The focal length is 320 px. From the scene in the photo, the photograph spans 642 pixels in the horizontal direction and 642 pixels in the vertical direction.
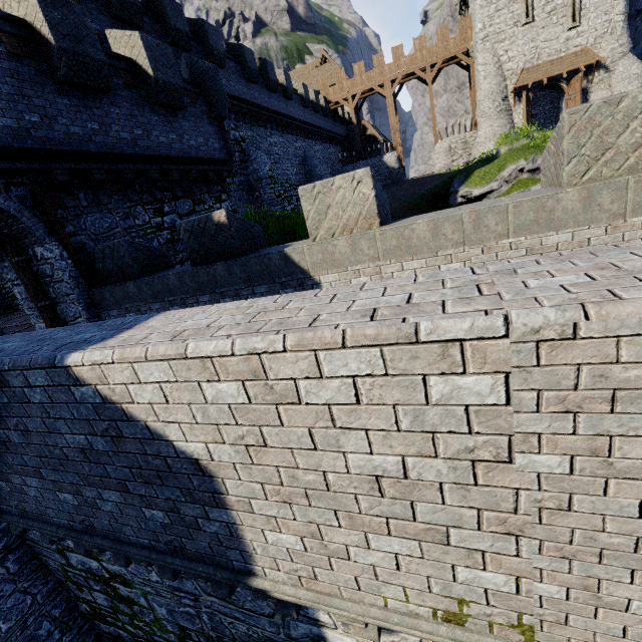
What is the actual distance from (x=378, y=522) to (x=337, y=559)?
2.19ft

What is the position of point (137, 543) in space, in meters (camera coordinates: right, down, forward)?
(-2.14, 2.60, 3.75)

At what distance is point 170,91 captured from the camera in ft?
35.3

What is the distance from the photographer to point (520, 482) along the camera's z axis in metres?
1.74

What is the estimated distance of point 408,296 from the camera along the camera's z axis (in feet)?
6.57

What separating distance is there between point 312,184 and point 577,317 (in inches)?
201

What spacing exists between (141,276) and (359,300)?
752cm

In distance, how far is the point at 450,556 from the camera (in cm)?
214

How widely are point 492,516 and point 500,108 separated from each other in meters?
35.8

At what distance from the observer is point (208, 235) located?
6.77 meters

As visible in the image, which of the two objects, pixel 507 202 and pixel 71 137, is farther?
pixel 71 137

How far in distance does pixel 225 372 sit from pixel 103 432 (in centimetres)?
176

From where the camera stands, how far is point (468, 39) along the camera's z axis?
29469 mm

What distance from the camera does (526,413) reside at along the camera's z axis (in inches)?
62.0

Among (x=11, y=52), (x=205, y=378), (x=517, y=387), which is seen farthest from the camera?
(x=11, y=52)

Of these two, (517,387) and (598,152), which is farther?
(598,152)

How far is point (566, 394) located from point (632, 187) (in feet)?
14.4

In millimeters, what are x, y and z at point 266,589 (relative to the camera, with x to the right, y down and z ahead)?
(-519, 2547, 3047)

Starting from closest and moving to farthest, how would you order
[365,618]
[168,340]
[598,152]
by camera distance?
1. [168,340]
2. [365,618]
3. [598,152]

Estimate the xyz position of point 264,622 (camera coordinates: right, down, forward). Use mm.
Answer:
(-825, 4387, 4672)

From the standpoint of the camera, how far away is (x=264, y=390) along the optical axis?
209cm

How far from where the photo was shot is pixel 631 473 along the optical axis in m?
1.52

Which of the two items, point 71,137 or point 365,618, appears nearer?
point 365,618
